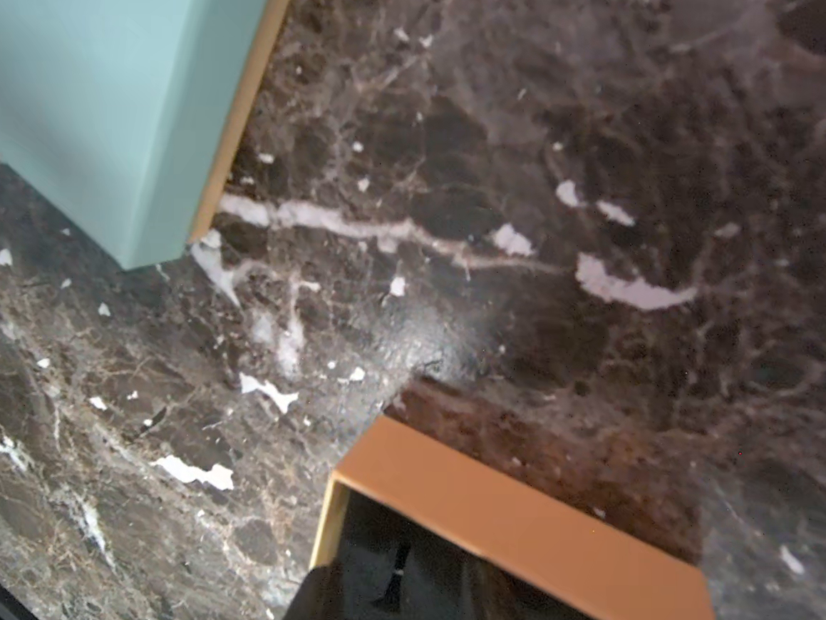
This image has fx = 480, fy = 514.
For a straight-on approach to the open lift-off lid box at pixel (517, 493), what lateral and vertical repositioning does the gripper need first? 1.0 inches to the right; 0.3 inches up.
Report the distance the open lift-off lid box at pixel (517, 493) lies ahead of the fingertips along the gripper's heading. 0.7 inches.
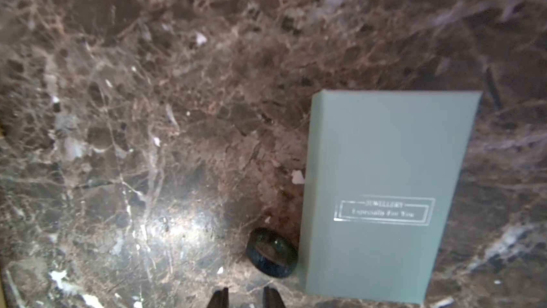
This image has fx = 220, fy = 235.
For a straight-on approach to the mint-green lid at pixel (385, 193), what lateral and vertical repositioning does the gripper need first? 2.1 inches to the right; 1.8 inches up.
Report the distance the mint-green lid at pixel (385, 193) lies ahead of the fingertips along the gripper's heading. 0.3 inches.
